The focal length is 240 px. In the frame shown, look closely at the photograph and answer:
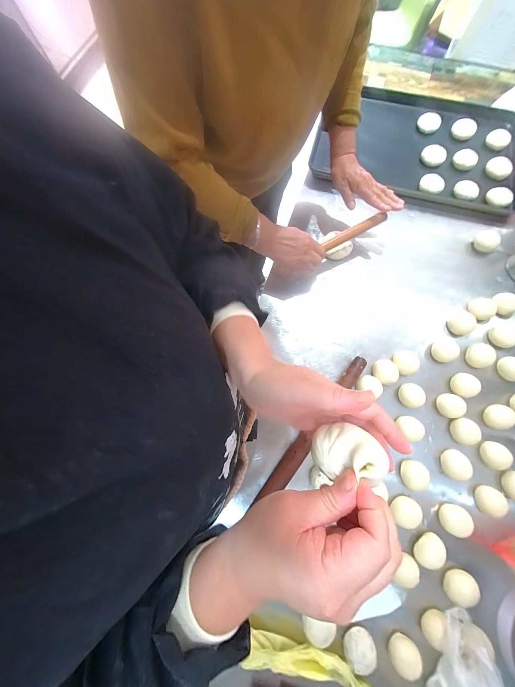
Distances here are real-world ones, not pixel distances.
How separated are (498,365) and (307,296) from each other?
1.552 feet

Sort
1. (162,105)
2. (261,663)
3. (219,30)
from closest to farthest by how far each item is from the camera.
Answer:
(219,30)
(162,105)
(261,663)

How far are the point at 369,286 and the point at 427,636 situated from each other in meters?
0.710

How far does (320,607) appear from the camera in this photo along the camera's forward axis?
0.436 ft

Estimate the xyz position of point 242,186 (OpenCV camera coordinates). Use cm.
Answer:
(-3.7, -39.2, 60.0)

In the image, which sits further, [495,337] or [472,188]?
[472,188]

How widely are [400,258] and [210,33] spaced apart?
1.940 ft

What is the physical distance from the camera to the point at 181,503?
0.180 m

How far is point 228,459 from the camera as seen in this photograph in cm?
24.2

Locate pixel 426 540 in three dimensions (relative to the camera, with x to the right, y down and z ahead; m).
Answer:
(0.324, 0.376, 0.460)

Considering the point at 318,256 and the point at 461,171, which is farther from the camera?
the point at 461,171

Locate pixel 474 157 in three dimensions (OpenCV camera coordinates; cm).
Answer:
(66.1, -56.5, 73.1)

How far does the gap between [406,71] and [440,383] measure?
1.769 m

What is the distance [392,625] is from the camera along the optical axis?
45.9cm

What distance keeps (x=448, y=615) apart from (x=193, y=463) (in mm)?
583

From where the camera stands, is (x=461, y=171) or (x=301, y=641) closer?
(x=301, y=641)

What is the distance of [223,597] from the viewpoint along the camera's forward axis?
0.171 meters

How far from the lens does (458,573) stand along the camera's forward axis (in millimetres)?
455

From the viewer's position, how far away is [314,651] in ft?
1.370

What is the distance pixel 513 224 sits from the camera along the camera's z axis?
26.31 inches

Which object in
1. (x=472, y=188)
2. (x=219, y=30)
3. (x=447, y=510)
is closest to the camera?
(x=219, y=30)

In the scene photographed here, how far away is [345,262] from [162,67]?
52.1 centimetres

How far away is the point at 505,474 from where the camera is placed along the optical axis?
19.57 inches
